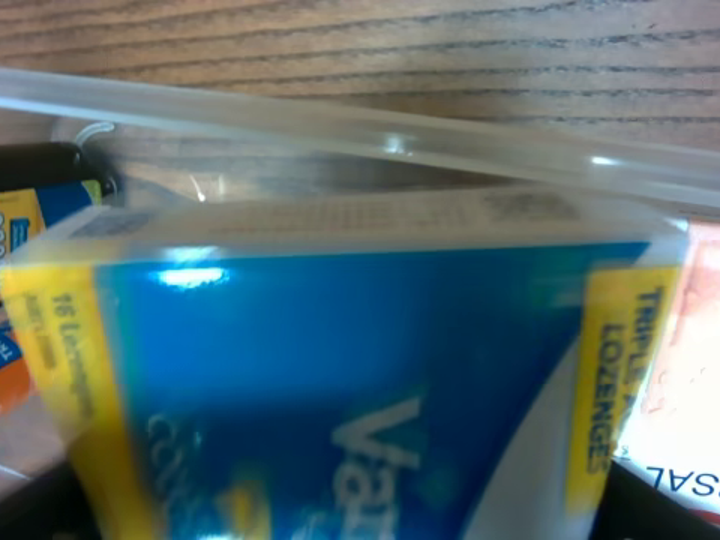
Please report the distance between the lens and pixel x=324, y=395.
Around 60 mm.

How far do you reckon pixel x=324, y=395 is from pixel x=456, y=462?
I get 20 mm.

Ranking pixel x=45, y=366 and pixel x=291, y=80 by distance from the camera, which comes out farther?
The farther one is pixel x=291, y=80.

Pixel x=662, y=392 or pixel x=456, y=462: which one is nearer the camera?
Pixel x=456, y=462, it seems.

Estimate the distance between the camera and pixel x=212, y=168.
Estimated at 180 mm.

How far into the scene is pixel x=593, y=456, counting from the camera?
I'd estimate 64 mm.

Please determine how far apart pixel x=212, y=168 and pixel x=45, y=366 are.
Estimated: 132 mm.

For the log: distance between pixel x=662, y=392 and pixel x=593, y=456?
Best guess: 130 mm.

